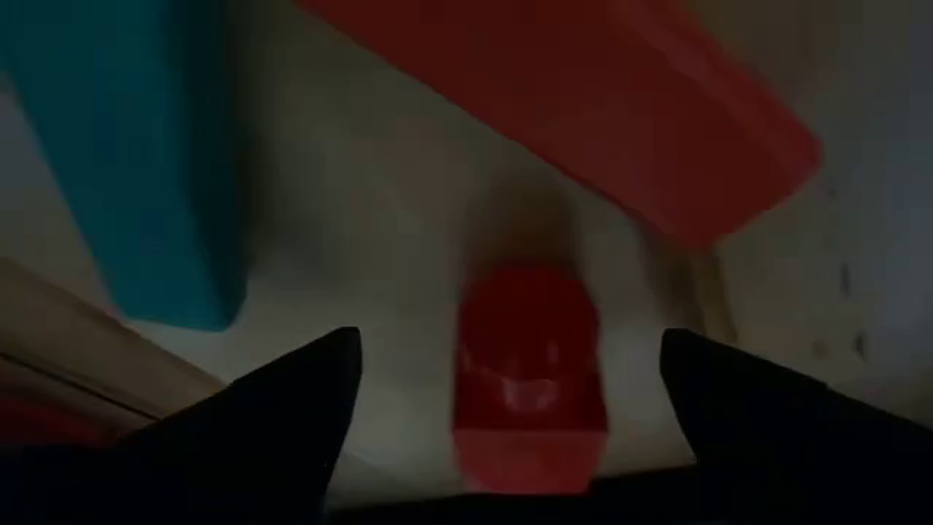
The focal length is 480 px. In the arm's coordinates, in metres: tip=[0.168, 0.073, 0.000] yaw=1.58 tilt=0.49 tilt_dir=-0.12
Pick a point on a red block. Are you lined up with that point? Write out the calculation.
Red block: at (529, 409)
Spot straight below the gripper: (516, 346)
Error right in the image ≈ 0.003 m
Error up in the image ≈ 0.007 m, after correcting for the viewing angle (in raw pixels, the point is below the landing spot)
Image right, in the arm's axes = (cos(yaw), sin(yaw)) = (cos(1.58), sin(1.58)) = (-0.009, 1.000)
Image up, in the arm's axes = (-sin(yaw), cos(yaw)) = (-1.000, -0.009)
Move = error right × image right + error up × image up = 0.003 × (-0.009, 1.000) + 0.007 × (-1.000, -0.009) = (-0.007, 0.003) m
Target = tip + move = (0.168, 0.073) + (-0.007, 0.003) = (0.161, 0.076) m
Length of the move = √((-0.007)² + 0.003²) = 0.008 m
Lined up (within 0.02 m)? 0.008 < 0.02, so yes
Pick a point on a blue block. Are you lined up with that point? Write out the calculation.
Blue block: at (114, 63)
Spot straight below the gripper: (516, 346)
Error right in the image ≈ -0.053 m
Error up in the image ≈ 0.067 m
Image right, in the arm's axes = (cos(yaw), sin(yaw)) = (cos(1.58), sin(1.58)) = (-0.009, 1.000)
Image up, in the arm's axes = (-sin(yaw), cos(yaw)) = (-1.000, -0.009)
Move = error right × image right + error up × image up = -0.053 × (-0.009, 1.000) + 0.067 × (-1.000, -0.009) = (-0.067, -0.054) m
Target = tip + move = (0.168, 0.073) + (-0.067, -0.054) = (0.101, 0.019) m
Length of the move = √((-0.067)² + (-0.054)²) = 0.086 m
Lined up (within 0.02 m)? 0.086 ≥ 0.02, so no
